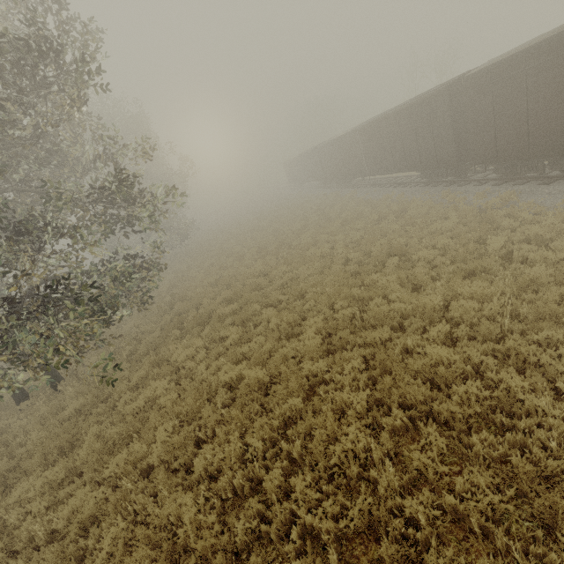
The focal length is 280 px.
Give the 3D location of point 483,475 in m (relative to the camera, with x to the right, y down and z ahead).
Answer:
(2.72, 2.62, 3.81)

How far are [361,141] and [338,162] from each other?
5.52m

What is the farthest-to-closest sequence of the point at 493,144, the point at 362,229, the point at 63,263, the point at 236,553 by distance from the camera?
the point at 63,263 > the point at 362,229 > the point at 493,144 > the point at 236,553

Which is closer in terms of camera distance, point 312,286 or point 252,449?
point 252,449

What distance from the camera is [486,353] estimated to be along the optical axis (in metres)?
5.68

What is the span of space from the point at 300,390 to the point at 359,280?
4.75 meters

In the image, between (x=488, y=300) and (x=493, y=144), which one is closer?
(x=488, y=300)

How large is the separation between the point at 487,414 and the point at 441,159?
14180mm

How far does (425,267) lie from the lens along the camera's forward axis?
964cm

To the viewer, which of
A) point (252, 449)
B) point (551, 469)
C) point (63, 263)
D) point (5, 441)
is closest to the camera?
point (551, 469)

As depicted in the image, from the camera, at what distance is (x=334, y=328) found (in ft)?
25.9

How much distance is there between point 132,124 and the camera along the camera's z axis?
25672 mm

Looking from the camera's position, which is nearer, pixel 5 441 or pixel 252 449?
pixel 252 449

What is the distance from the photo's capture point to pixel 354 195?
24938 millimetres

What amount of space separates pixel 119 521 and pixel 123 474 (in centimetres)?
111

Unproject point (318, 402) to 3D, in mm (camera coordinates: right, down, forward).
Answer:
(773, 2541, 5957)

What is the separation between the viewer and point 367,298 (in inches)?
336

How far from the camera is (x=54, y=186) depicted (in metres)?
7.92

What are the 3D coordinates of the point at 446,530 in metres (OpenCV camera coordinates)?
(2.16, 3.26, 3.71)

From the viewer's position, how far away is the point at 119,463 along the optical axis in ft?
19.5

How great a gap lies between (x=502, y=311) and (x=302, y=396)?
459cm

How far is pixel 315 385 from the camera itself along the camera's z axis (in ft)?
22.5

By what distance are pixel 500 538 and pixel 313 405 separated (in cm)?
332
